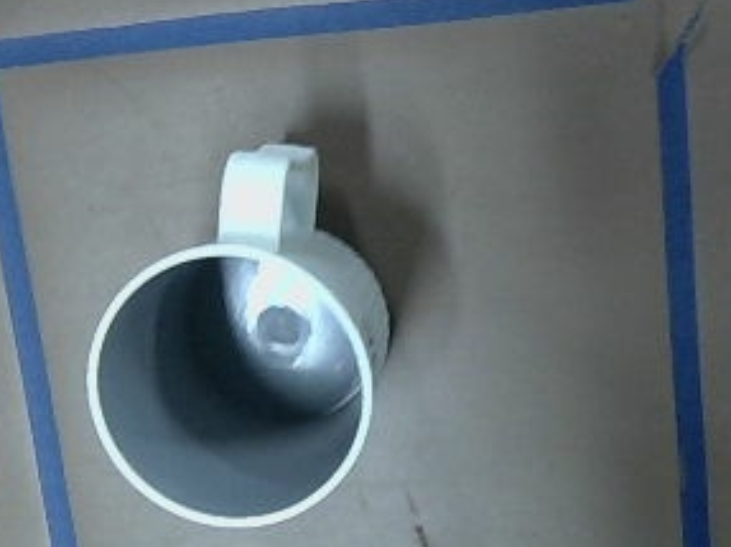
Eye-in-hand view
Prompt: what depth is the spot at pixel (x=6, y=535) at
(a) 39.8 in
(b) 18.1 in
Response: b

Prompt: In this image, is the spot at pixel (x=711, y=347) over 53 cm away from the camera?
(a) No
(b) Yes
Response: a

